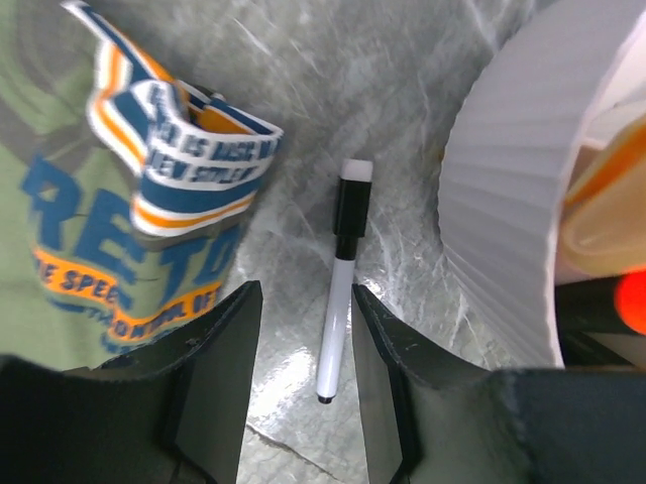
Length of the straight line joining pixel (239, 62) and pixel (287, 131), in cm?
3.2 centimeters

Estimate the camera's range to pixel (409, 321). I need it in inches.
7.2 inches

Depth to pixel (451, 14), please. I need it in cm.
15.2 centimeters

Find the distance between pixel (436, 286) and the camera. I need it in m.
0.180 meters

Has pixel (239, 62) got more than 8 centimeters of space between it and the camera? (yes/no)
Yes

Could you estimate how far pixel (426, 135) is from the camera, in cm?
16.3 centimeters

